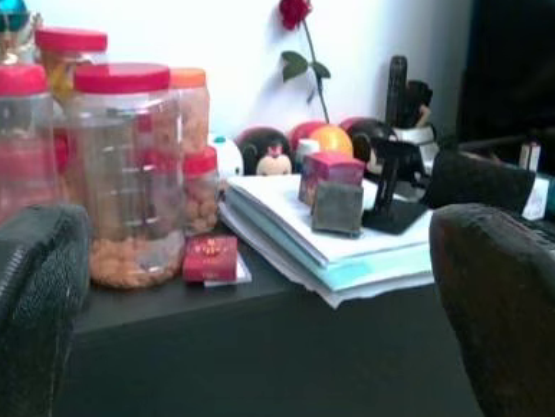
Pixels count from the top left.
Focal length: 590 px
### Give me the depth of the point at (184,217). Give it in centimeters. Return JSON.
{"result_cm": 72.6}

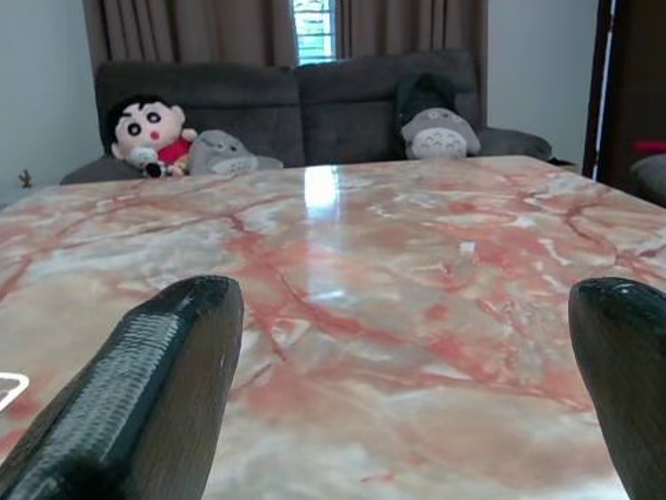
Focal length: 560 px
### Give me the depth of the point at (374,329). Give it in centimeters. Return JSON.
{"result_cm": 40.0}

